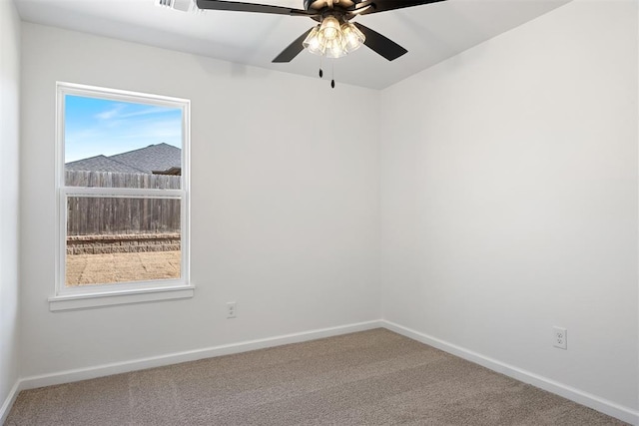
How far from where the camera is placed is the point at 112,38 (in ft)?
9.36

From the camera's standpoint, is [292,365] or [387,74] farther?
[387,74]

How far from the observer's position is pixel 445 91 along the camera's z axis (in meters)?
3.30

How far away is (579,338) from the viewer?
2.38m

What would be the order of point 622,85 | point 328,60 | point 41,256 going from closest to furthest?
1. point 622,85
2. point 41,256
3. point 328,60

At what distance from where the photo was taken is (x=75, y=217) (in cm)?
285

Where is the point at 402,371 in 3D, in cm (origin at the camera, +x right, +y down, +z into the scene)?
(61, 117, 288)

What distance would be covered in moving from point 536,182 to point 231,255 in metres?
2.37

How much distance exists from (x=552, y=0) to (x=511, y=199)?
1.27 meters

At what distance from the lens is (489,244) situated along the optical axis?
2936 millimetres

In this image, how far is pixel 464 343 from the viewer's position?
10.3ft

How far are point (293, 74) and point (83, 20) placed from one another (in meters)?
1.66

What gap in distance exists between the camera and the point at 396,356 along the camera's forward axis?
3172 mm

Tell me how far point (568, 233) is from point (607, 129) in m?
0.65

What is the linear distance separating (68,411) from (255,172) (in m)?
2.10

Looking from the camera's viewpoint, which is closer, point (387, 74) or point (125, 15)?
point (125, 15)

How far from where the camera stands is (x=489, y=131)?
9.62 ft

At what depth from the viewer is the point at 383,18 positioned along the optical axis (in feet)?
8.47

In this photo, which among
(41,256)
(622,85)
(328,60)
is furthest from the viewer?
(328,60)

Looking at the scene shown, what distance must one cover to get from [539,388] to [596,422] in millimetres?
414

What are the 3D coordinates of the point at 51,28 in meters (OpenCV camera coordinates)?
(-1.84, -1.26, 2.67)

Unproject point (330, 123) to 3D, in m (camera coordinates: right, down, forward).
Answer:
(0.11, -0.87, 3.79)

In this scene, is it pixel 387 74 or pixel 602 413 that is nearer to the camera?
pixel 602 413
